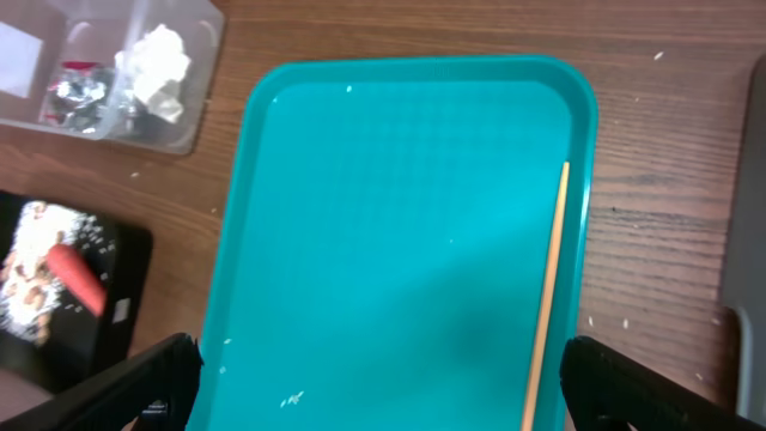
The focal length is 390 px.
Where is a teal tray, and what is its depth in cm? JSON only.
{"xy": [402, 153], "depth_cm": 32.3}
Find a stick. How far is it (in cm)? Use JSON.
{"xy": [554, 247], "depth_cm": 26.6}
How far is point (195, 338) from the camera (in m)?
0.382
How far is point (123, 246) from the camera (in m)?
0.387
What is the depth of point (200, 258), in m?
0.394
